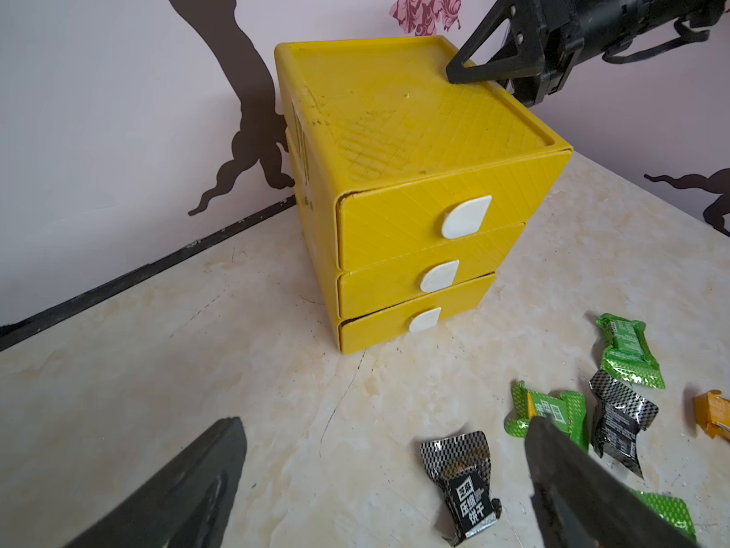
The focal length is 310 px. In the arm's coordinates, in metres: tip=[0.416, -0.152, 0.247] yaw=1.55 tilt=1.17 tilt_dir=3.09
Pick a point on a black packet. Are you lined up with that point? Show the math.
Black packet: pixel (625, 413)
Spot straight below the gripper: (361, 501)
Error right in the picture: about 0.279 m
Error up in the picture: about 0.069 m
Picture right, in the arm's axes = (cos(yaw), sin(yaw)) = (cos(1.55), sin(1.55)) = (0.021, 1.000)
Picture up, in the arm's axes = (-sin(yaw), cos(yaw)) = (-1.000, 0.021)
Move = error right * picture right + error up * picture up = 0.279 * (0.021, 1.000) + 0.069 * (-1.000, 0.021) = (-0.063, 0.280) m
New position = tip + move = (0.416, -0.152) + (-0.063, 0.280) = (0.353, 0.128) m
Distance to move = sqrt((-0.063)^2 + 0.280^2) = 0.287 m
Lined up (within 0.02 m)? 0.287 >= 0.02, so no
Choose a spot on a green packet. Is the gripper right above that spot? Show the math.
Green packet: pixel (628, 360)
Spot straight below the gripper: (361, 501)
Error right in the picture: about 0.317 m
Error up in the picture: about 0.127 m
Picture right, in the arm's axes = (cos(yaw), sin(yaw)) = (cos(1.55), sin(1.55)) = (0.021, 1.000)
Picture up, in the arm's axes = (-sin(yaw), cos(yaw)) = (-1.000, 0.021)
Move = error right * picture right + error up * picture up = 0.317 * (0.021, 1.000) + 0.127 * (-1.000, 0.021) = (-0.120, 0.320) m
New position = tip + move = (0.416, -0.152) + (-0.120, 0.320) = (0.296, 0.168) m
Distance to move = sqrt((-0.120)^2 + 0.320^2) = 0.342 m
Lined up (within 0.02 m)? 0.342 >= 0.02, so no
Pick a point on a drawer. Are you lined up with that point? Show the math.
Drawer: pixel (363, 332)
Spot straight below the gripper: (361, 501)
Error right in the picture: about -0.002 m
Error up in the picture: about 0.129 m
Picture right, in the arm's axes = (cos(yaw), sin(yaw)) = (cos(1.55), sin(1.55)) = (0.021, 1.000)
Picture up, in the arm's axes = (-sin(yaw), cos(yaw)) = (-1.000, 0.021)
Move = error right * picture right + error up * picture up = -0.002 * (0.021, 1.000) + 0.129 * (-1.000, 0.021) = (-0.129, 0.001) m
New position = tip + move = (0.416, -0.152) + (-0.129, 0.001) = (0.287, -0.151) m
Distance to move = sqrt((-0.129)^2 + 0.001^2) = 0.129 m
Lined up (within 0.02 m)? 0.129 >= 0.02, so no
